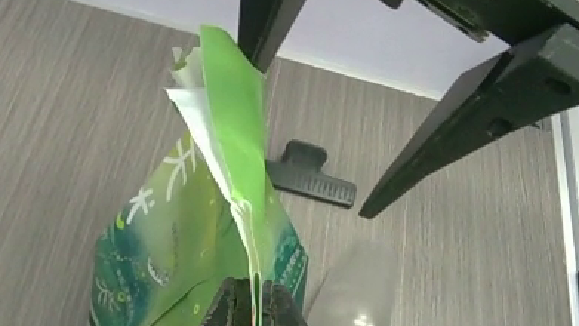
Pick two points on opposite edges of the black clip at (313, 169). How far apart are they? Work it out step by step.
Real size ≈ 4.6 cm
Edge pixels: (306, 197), (320, 147)
Size in pixels = √((320 − 306)² + (197 − 147)²) = 52 px
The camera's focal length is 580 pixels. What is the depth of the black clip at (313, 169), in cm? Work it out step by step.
Depth = focal length × real size ÷ size in pixels = 580 × 4.6 ÷ 52 = 51.3 cm
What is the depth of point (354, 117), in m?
0.557
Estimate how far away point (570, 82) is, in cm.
16.1
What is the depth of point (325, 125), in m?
0.545
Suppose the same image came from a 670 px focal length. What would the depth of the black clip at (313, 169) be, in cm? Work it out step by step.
Depth = focal length × real size ÷ size in pixels = 670 × 4.6 ÷ 52 = 59.3 cm
